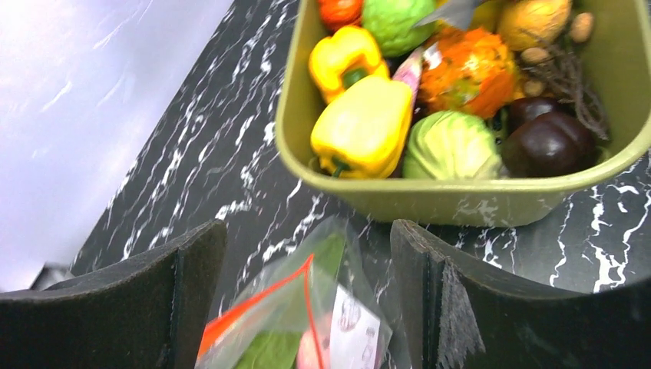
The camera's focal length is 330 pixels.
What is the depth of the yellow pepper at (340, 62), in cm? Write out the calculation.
True size ≈ 6.7 cm
Edge pixels: (311, 76), (378, 46)
Size in pixels = √((378 − 311)² + (76 − 46)²) = 73 px
Depth = focal length × true size ÷ size in pixels = 330 × 6.7 ÷ 73 = 30.3 cm
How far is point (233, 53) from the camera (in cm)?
63.1
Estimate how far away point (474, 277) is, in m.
0.081
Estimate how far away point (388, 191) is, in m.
0.242
